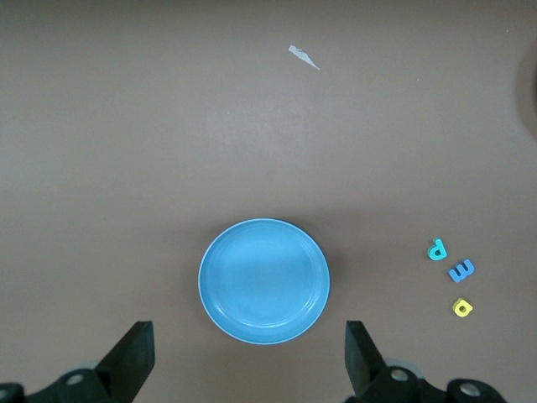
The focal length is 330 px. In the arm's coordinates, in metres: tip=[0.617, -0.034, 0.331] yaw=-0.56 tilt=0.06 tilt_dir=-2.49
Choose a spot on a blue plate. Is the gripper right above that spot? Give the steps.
Blue plate: at (263, 281)
Going straight down, the gripper lands at: (269, 213)
Error right in the picture ~ -0.011 m
Error up in the picture ~ -0.107 m
Picture right, in the arm's axes = (cos(yaw), sin(yaw)) = (cos(-0.56), sin(-0.56)) = (0.847, -0.531)
Picture up, in the arm's axes = (-sin(yaw), cos(yaw)) = (0.531, 0.847)
Move = error right * picture right + error up * picture up = -0.011 * (0.847, -0.531) + (-0.107) * (0.531, 0.847) = (-0.066, -0.085) m
New position = tip + move = (0.617, -0.034) + (-0.066, -0.085) = (0.551, -0.119) m
Distance to move = sqrt((-0.066)**2 + (-0.085)**2) = 0.108 m
Lined up (within 0.02 m)? 0.108 >= 0.02, so no
